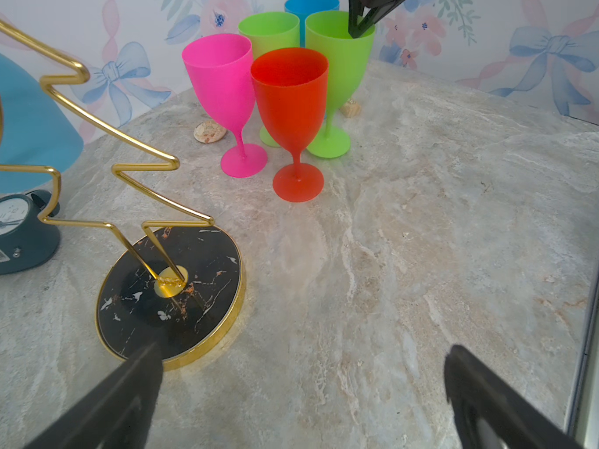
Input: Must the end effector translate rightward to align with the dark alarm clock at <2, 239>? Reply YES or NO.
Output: NO
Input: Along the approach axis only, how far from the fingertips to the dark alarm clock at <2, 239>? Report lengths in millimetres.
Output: 213 millimetres
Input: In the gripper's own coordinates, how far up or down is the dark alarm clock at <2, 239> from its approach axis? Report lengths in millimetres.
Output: down 101 millimetres
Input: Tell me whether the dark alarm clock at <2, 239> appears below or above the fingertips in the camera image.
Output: above
